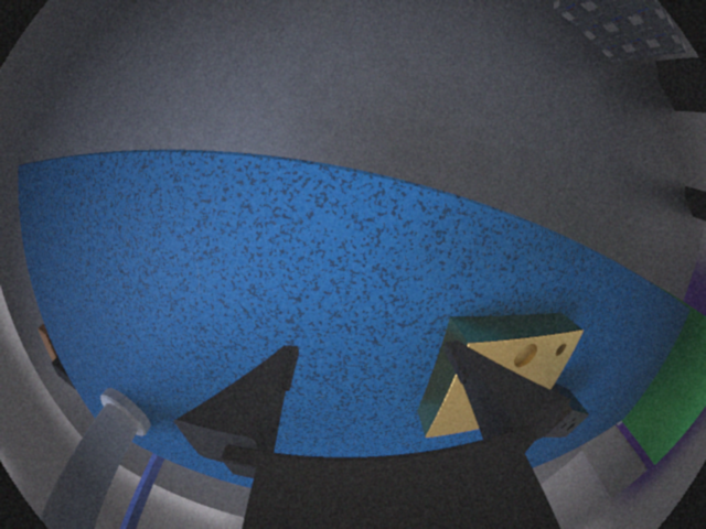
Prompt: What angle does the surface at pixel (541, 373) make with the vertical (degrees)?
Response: 90°.

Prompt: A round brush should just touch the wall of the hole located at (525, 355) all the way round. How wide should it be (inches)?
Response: 0.9 inches.

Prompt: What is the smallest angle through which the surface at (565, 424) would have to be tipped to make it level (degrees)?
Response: 1°.

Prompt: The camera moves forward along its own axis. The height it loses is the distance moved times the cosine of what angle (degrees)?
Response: 20°.

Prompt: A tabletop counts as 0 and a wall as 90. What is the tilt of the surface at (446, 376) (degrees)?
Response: 90°.

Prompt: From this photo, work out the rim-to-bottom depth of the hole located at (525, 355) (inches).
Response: 0.2 inches.

